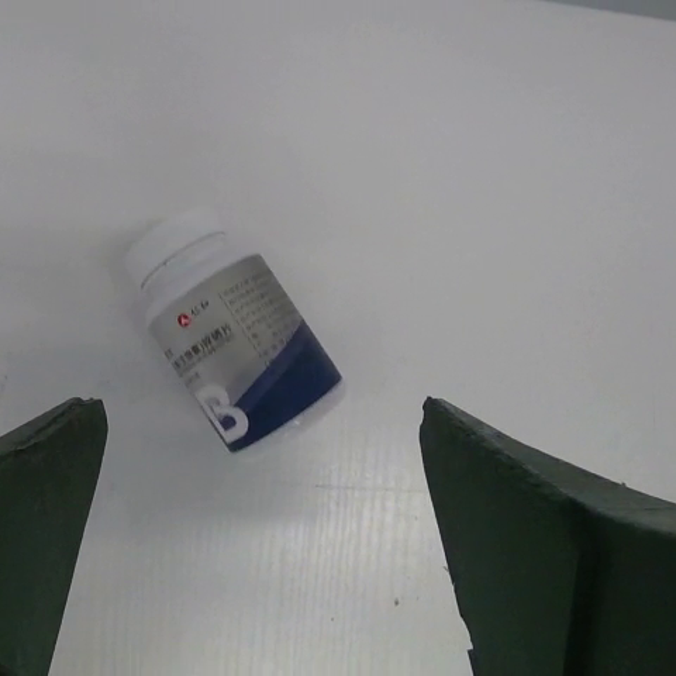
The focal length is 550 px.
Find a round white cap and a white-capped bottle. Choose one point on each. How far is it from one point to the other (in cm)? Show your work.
Round white cap: pixel (185, 228), depth ≈ 24.4 cm
White-capped bottle: pixel (223, 320), depth ≈ 20.5 cm
Offset across the image ≈ 4.6 cm
Depth offset = 24.4 - 20.5 = 3.9 cm
Distance = √(offset across the image² + depth offset²) = √(4.6² + 3.9²) = 6.0 cm
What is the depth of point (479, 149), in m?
0.275
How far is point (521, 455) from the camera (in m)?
0.100
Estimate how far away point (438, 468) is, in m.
0.131
